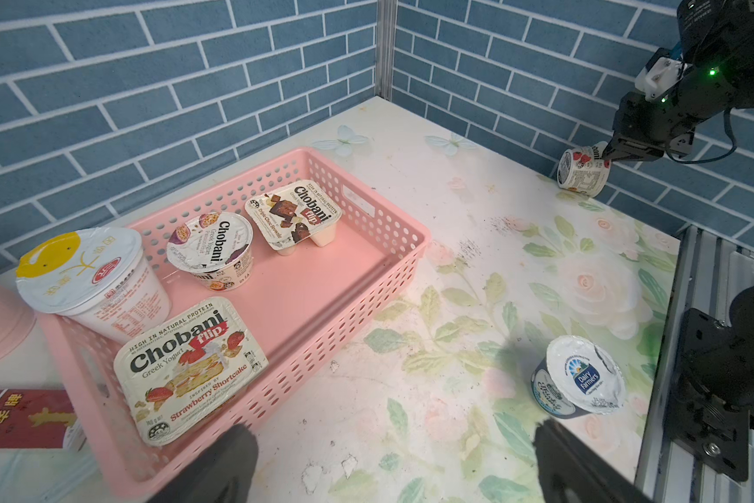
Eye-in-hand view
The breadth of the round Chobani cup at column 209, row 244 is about 3.6 in.
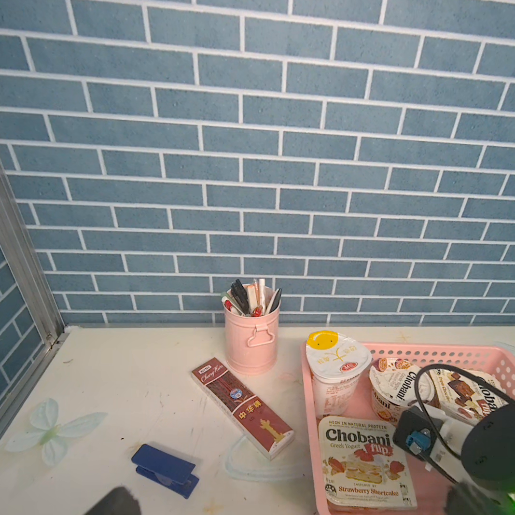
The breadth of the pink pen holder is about 3.4 in.
